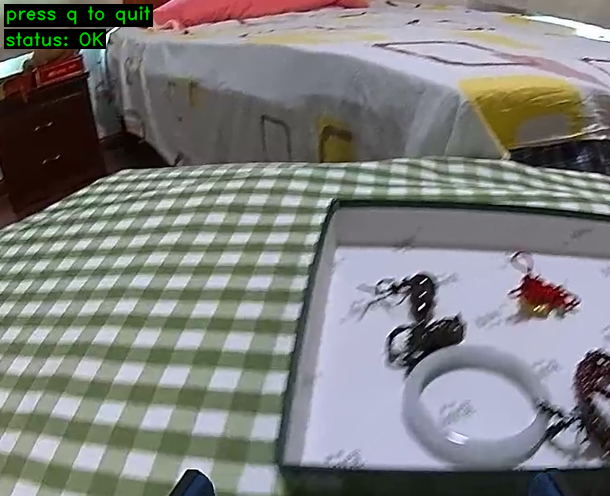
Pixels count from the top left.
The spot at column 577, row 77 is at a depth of 0.677 m.
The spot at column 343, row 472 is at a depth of 0.154 m.
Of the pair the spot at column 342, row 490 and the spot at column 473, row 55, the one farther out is the spot at column 473, row 55.
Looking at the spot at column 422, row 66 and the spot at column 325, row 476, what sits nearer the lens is the spot at column 325, row 476.
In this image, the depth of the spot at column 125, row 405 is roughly 0.236 m.
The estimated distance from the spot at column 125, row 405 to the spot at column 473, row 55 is 0.713 m.
